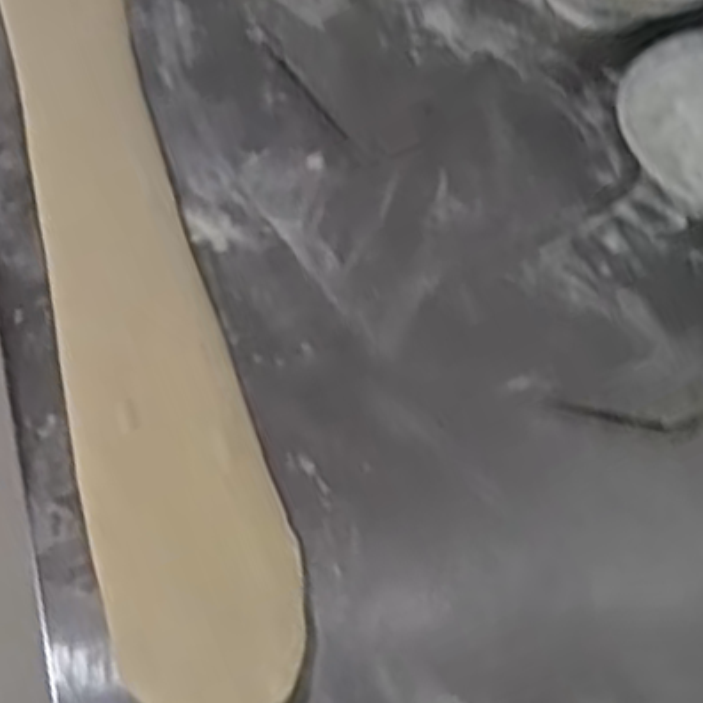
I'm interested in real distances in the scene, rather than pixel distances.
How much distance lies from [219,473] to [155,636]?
0.335ft

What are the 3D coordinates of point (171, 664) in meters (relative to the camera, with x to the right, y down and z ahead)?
(-0.095, 0.166, 0.628)

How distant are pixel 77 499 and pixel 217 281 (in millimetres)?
173

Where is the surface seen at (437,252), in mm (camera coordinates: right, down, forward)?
(55, -65, 814)

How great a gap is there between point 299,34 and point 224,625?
1.541ft

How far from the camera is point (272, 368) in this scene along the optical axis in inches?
28.95

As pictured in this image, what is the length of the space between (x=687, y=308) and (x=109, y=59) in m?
0.43

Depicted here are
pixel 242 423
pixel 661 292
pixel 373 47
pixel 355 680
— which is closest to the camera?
pixel 355 680

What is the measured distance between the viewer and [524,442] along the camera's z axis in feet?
2.40

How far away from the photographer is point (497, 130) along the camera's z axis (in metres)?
0.88

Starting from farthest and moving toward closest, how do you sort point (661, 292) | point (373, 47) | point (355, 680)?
point (373, 47) → point (661, 292) → point (355, 680)

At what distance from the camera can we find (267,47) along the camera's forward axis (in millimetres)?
898

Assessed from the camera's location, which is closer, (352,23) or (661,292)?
(661,292)

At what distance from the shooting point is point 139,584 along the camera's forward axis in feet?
2.13

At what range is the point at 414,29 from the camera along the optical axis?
0.93 meters

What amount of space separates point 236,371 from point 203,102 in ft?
0.76

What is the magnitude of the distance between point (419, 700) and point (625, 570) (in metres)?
0.14

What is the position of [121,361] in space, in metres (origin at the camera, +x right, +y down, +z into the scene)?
(-0.138, 0.006, 0.714)

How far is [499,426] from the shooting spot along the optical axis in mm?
734

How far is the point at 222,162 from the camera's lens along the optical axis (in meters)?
0.82

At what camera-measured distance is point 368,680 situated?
63.5 cm

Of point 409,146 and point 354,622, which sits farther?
point 409,146
